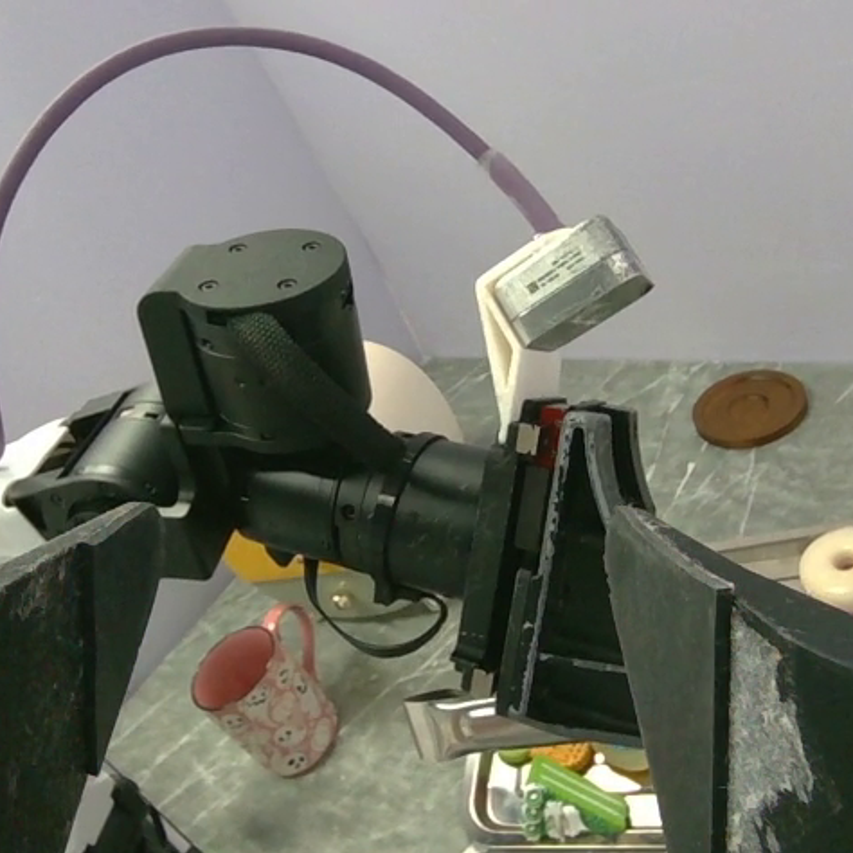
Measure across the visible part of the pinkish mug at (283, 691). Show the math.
True size ≈ 13.7 cm
Edge pixels: (228, 636), (334, 742)
Size in the image = √((334 − 228)² + (742 − 636)²) = 150 px
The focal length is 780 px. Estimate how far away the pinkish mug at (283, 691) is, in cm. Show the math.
Distance from the camera = focal length × true size ÷ size in the image = 780 × 13.7 ÷ 150 = 71.2 cm
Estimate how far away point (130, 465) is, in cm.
30.1
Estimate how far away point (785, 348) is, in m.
0.828
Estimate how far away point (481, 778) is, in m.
0.619
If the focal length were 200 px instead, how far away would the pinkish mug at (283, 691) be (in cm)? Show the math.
Distance from the camera = focal length × true size ÷ size in the image = 200 × 13.7 ÷ 150 = 18.3 cm
